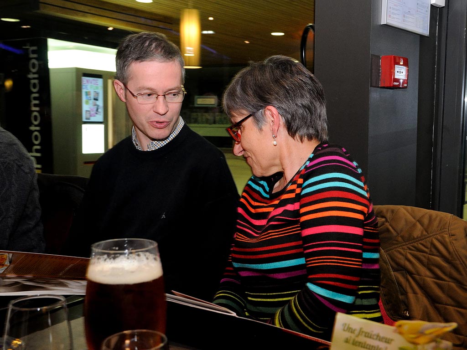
Input: Straight-line distance, the colorful striped knit top located at (306,248) to the man with glasses located at (162,174)?
1) 0.51 metres
2) 0.11 metres
3) 0.24 metres
Output: 1
Input: From this vantage point, how far off is the man with glasses located at (162,174)?
1) 2.65 metres
2) 1.32 metres
3) 1.87 metres
Output: 3
Input: Estimate the distance that separates the red fire alarm box located at (394,72) and the silver-framed eyeglasses located at (155,96).
1) 1.79 metres
2) 3.82 metres
3) 0.39 metres
4) 0.84 metres
Output: 4
Input: How far does the red fire alarm box located at (394,72) lie from the point of view of this shot?
1) 5.00 metres
2) 2.31 metres
Output: 2
Input: Tell which is farther away: the silver-framed eyeglasses located at (155,96) or the colorful striped knit top located at (306,248).
1) the colorful striped knit top
2) the silver-framed eyeglasses
Output: 2
Input: Could you tell me how far apart the surface at (374,89) and the surface at (241,93) really are?
1) 0.74 metres
2) 0.17 metres
3) 0.36 metres
Output: 1
Input: Estimate the camera's range to the surface at (241,93).
1) 1.70 metres
2) 0.85 metres
3) 3.37 metres
Output: 1
Input: Need depth of the surface at (374,89) from the camera.
1) 4.68 metres
2) 2.30 metres
3) 9.52 metres
4) 19.36 metres
Output: 2
